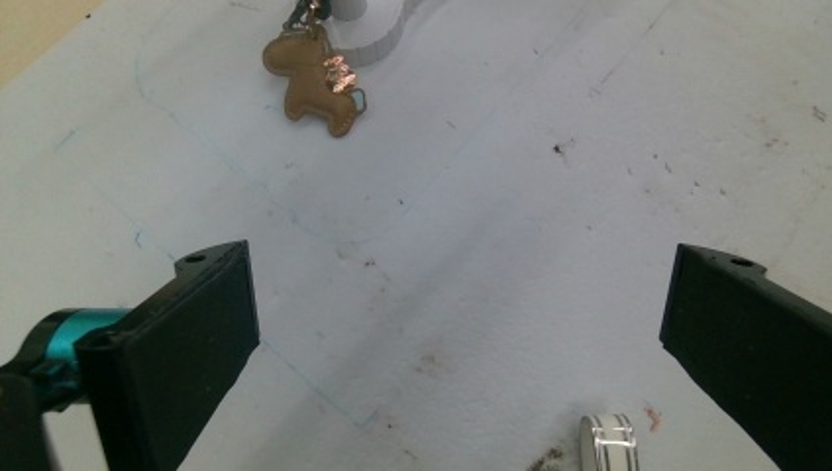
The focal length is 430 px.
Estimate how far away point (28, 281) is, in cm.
20.4
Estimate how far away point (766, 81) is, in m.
0.232
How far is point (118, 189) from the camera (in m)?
0.214
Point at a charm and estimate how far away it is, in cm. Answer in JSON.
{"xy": [316, 83], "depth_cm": 21.3}
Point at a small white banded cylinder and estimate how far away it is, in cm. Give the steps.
Pixel: (605, 444)
Opposite edges: (579, 442), (636, 442)
Apparent size = 636 - 579 = 57 px
Real size: about 2.3 cm
Distance = focal length * real size / apparent size = 430 * 2.3 / 57 = 17.4 cm
